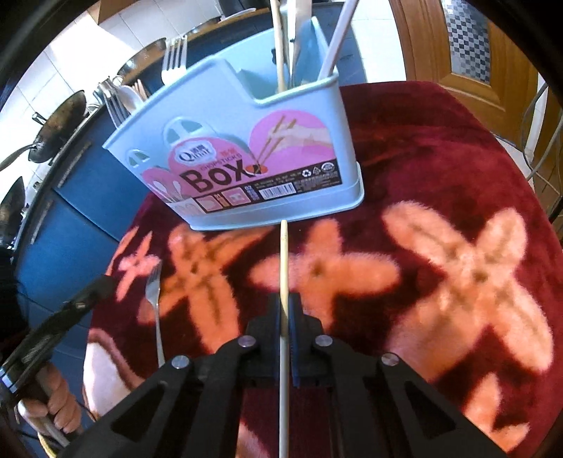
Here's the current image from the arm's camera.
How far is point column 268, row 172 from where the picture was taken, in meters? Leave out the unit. 0.14
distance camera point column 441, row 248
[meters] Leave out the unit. 0.12
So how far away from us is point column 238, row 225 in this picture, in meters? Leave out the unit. 0.20
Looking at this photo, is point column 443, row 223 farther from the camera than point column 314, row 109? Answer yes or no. yes
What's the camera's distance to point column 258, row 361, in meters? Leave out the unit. 0.07
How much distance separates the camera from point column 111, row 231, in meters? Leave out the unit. 0.51
